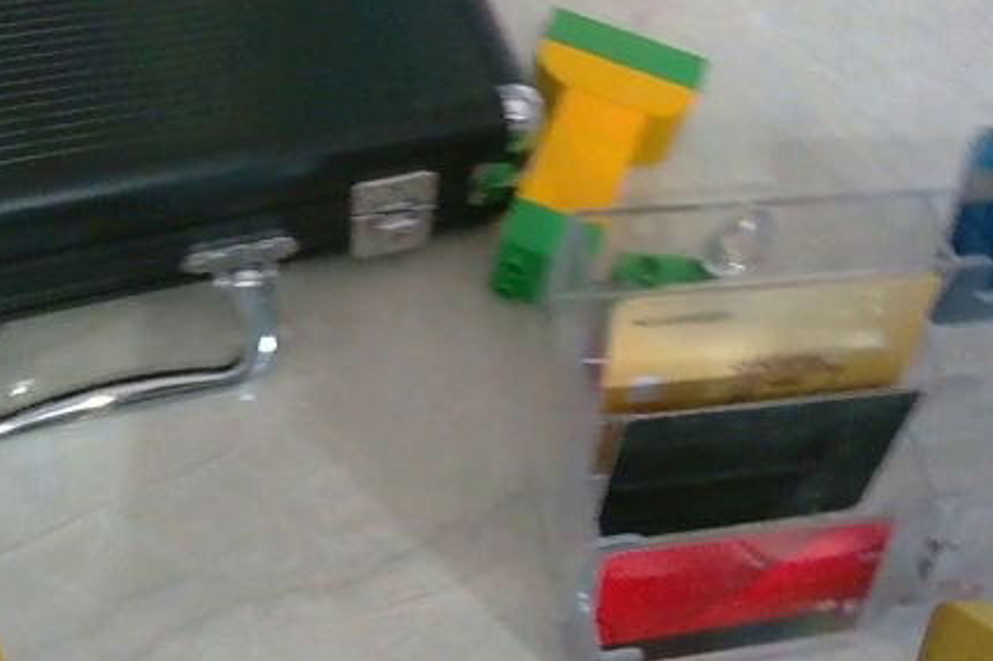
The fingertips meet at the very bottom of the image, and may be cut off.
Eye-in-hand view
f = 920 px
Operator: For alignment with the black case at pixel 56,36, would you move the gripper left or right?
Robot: Left
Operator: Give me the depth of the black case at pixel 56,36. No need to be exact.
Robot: 0.28 m
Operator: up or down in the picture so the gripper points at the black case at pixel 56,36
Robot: Up
